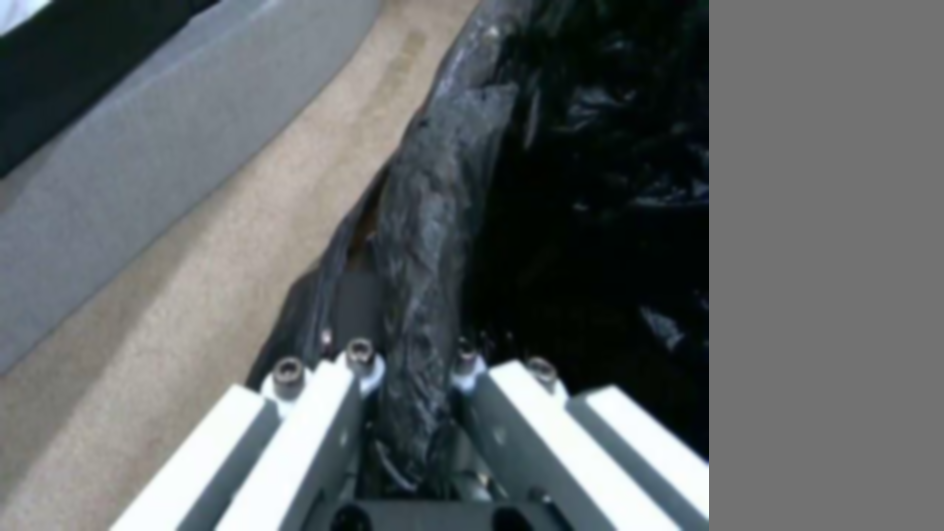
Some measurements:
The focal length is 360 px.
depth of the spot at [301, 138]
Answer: 64.9 cm
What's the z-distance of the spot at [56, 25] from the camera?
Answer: 30.8 cm
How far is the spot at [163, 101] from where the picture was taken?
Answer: 44.2 cm
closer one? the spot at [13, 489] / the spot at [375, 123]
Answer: the spot at [13, 489]
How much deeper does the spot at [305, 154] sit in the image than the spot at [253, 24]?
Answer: 12.6 cm
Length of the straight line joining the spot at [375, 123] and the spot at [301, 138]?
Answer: 14.2 cm
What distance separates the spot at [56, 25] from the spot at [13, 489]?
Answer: 35.8 cm
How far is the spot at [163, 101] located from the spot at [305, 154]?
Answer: 24.1 cm
